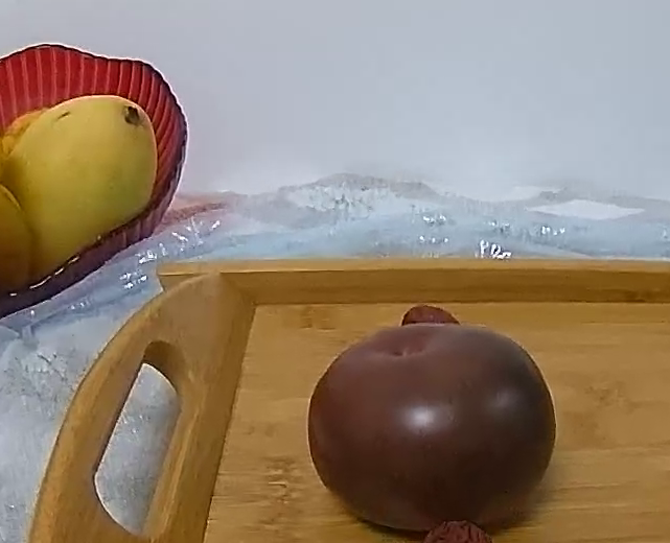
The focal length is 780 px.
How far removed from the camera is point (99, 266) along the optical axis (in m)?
0.371

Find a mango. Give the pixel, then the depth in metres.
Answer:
(86,171), 0.364 metres

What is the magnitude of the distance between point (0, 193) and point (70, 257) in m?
0.051

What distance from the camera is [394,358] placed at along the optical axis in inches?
7.82

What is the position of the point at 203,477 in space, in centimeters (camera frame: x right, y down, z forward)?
(-4.0, 5.9, 22.2)

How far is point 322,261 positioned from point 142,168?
0.373 feet

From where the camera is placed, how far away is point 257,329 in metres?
0.313

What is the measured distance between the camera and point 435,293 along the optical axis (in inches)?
13.06

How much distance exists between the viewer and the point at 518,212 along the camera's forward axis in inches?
21.21

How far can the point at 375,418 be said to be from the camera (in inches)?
7.43

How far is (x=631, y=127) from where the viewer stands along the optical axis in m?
0.624

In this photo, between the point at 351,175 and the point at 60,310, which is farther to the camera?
the point at 351,175

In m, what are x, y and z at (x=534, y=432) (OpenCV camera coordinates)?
(0.050, 0.041, 0.191)

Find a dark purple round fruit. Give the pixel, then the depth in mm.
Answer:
(433, 427), 184 mm

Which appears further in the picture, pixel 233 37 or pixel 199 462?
pixel 233 37

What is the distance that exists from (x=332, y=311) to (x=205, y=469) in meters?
0.117

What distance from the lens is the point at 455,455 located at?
0.183 metres
